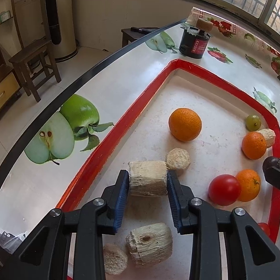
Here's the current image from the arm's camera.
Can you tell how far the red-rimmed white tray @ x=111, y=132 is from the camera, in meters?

About 0.122m

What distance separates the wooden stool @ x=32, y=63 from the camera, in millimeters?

About 1376mm

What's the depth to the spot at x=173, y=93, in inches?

About 7.7in

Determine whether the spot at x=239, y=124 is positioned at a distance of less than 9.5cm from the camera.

No

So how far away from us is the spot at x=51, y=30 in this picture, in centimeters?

About 107.3cm

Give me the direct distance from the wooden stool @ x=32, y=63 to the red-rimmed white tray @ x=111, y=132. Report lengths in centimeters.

About 214.5cm

